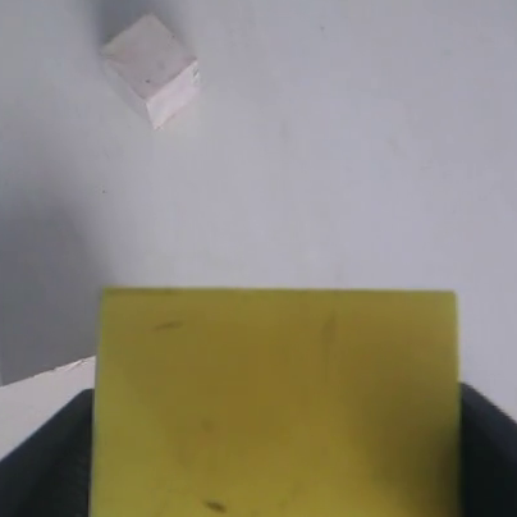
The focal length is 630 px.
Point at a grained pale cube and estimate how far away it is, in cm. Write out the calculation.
Position in the image: (154, 72)
Opposite edges: (119, 35), (184, 105)
Apparent size = √((184 − 119)² + (105 − 35)²) = 96 px
Actual size ≈ 5.4 cm
Depth = focal length × actual size ÷ apparent size = 630 × 5.4 ÷ 96 = 35.4 cm
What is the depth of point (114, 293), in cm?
10.2
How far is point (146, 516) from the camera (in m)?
0.097
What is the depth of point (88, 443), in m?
0.100
